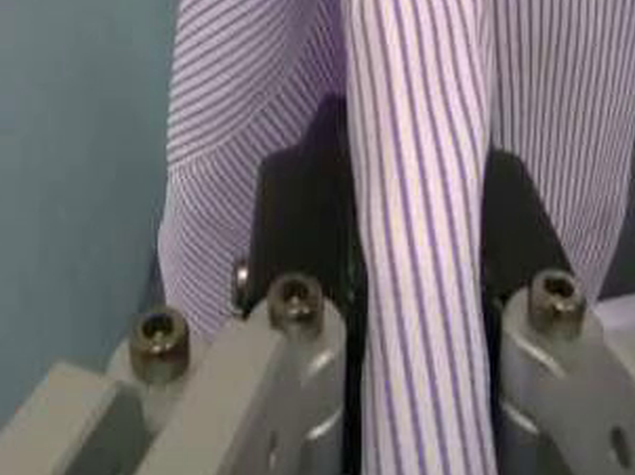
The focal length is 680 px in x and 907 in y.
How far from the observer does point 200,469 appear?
2.76 inches

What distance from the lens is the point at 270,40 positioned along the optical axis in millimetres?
155

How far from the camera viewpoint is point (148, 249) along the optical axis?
74.3 cm

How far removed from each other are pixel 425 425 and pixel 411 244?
20 millimetres

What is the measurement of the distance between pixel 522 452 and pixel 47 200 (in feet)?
1.849

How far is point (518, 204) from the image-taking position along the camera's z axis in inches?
4.63

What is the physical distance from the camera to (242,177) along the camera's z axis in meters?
0.170

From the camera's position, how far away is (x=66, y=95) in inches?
24.32

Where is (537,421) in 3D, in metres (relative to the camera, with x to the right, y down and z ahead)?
(0.031, 0.019, 0.099)

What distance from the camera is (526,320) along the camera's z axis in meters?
0.101

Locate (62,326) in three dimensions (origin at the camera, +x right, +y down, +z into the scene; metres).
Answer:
(-0.229, 0.059, 0.615)

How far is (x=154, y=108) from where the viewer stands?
0.755 metres

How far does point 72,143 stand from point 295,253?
569mm

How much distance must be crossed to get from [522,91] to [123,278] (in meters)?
0.608

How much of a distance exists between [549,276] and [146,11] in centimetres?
66.7

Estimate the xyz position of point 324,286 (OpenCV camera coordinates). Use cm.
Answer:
(0.1, 0.5, 10.4)

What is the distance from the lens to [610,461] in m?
0.085

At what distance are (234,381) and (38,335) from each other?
1.840ft
